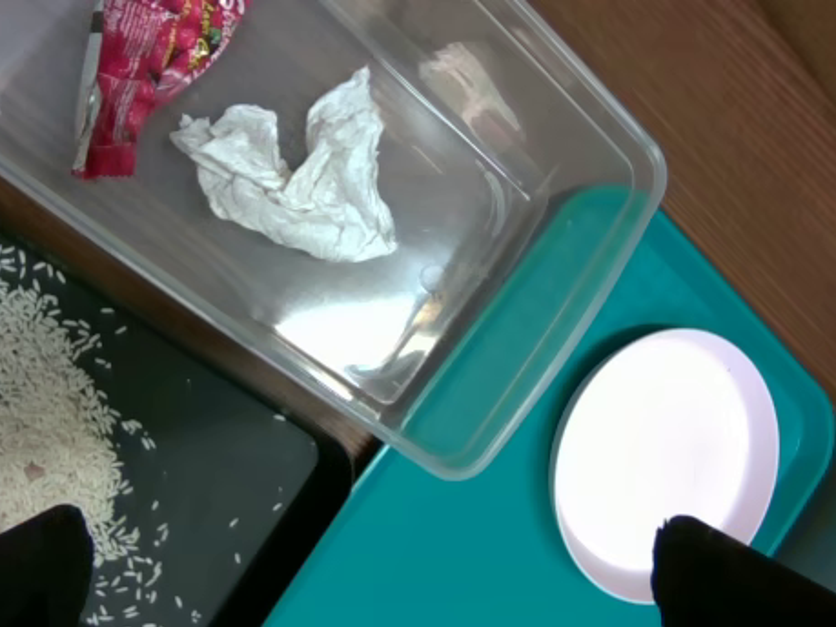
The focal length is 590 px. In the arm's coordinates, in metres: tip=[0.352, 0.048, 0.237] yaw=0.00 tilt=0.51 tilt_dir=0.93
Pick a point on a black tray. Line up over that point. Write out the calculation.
Black tray: pixel (237, 463)
Spot straight below the gripper: (235, 367)
Error right in the image: about 0.000 m
Error up in the image: about -0.054 m
Image right, in the arm's axes = (cos(yaw), sin(yaw)) = (cos(0.00), sin(0.00)) = (1.000, 0.000)
Image up, in the arm's axes = (-sin(yaw), cos(yaw)) = (0.000, 1.000)
Move = error right * image right + error up * image up = 0.000 * (1.000, 0.000) + (-0.054) * (0.000, 1.000) = (0.000, -0.054) m
Goal = tip + move = (0.352, 0.048) + (0.000, -0.054) = (0.352, -0.006) m
Distance to move = sqrt(0.000^2 + (-0.054)^2) = 0.054 m
Lined up to begin with (within 0.02 m)? 0.054 >= 0.02, so no
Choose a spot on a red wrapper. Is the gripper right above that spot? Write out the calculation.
Red wrapper: pixel (161, 39)
Spot straight below the gripper: (235, 367)
Error right in the image: about -0.037 m
Error up in the image: about 0.159 m
Image right, in the arm's axes = (cos(yaw), sin(yaw)) = (cos(0.00), sin(0.00)) = (1.000, 0.000)
Image up, in the arm's axes = (-sin(yaw), cos(yaw)) = (0.000, 1.000)
Move = error right * image right + error up * image up = -0.037 * (1.000, 0.000) + 0.159 * (0.000, 1.000) = (-0.037, 0.159) m
Goal = tip + move = (0.352, 0.048) + (-0.037, 0.159) = (0.315, 0.207) m
Distance to move = sqrt((-0.037)^2 + 0.159^2) = 0.163 m
Lined up (within 0.02 m)? 0.163 >= 0.02, so no
